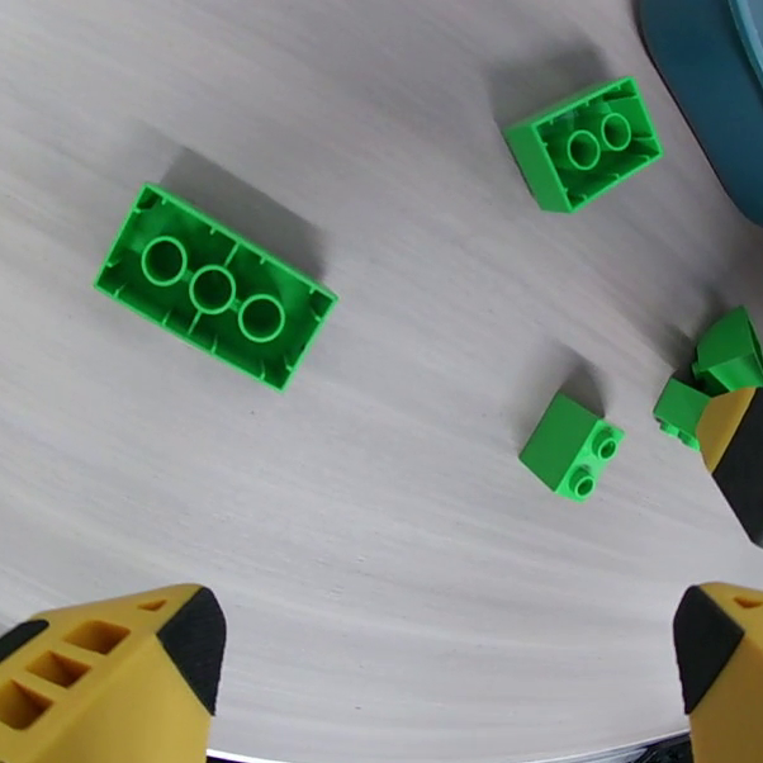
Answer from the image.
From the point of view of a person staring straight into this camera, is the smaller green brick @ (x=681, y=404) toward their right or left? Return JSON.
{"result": "left"}

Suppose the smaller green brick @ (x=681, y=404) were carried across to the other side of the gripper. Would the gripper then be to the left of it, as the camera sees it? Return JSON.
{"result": "no"}

